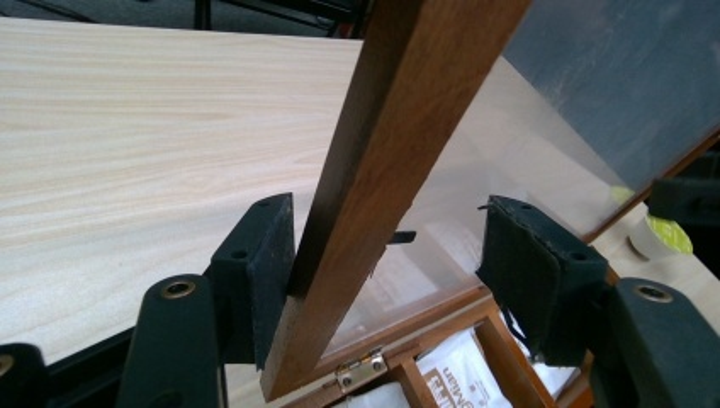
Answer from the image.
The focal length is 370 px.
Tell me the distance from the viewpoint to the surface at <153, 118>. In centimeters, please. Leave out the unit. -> 26.5
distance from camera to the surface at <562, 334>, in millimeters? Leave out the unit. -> 73
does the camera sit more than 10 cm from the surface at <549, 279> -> no
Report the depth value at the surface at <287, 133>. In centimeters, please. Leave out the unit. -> 30.6
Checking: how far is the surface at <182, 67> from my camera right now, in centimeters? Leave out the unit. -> 30.6
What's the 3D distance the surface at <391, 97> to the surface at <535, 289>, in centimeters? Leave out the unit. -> 5.1
